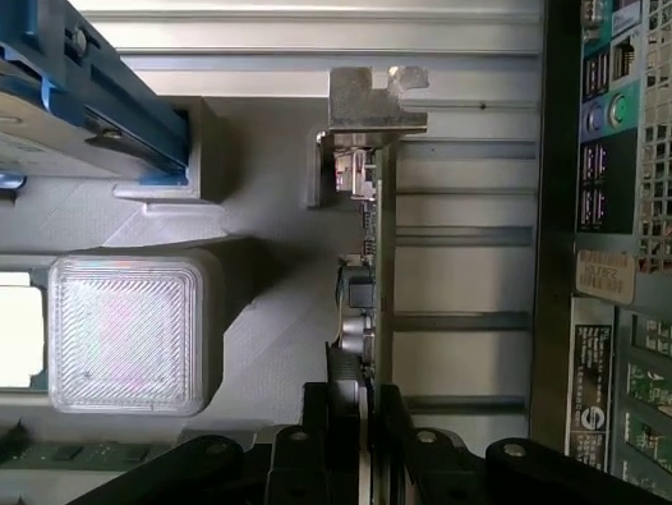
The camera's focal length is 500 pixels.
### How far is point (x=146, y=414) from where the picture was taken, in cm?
8.4

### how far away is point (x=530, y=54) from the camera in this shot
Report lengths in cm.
22.7

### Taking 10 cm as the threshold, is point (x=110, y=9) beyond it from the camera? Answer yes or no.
yes

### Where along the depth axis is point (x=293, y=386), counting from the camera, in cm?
22.6

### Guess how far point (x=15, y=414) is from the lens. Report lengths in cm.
21.9

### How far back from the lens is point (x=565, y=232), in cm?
21.4

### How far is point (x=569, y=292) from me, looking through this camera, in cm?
21.5

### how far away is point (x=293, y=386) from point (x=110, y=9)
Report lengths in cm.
19.0

